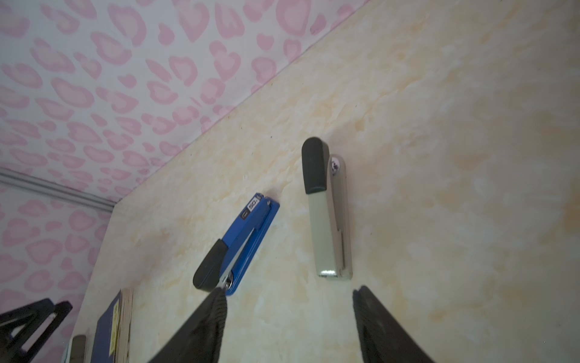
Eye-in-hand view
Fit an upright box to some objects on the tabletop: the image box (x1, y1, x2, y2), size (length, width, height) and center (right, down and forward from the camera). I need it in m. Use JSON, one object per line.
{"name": "gray stapler", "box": [301, 137, 352, 280], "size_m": [0.145, 0.029, 0.066], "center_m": [0.043, 0.025, 0.236]}

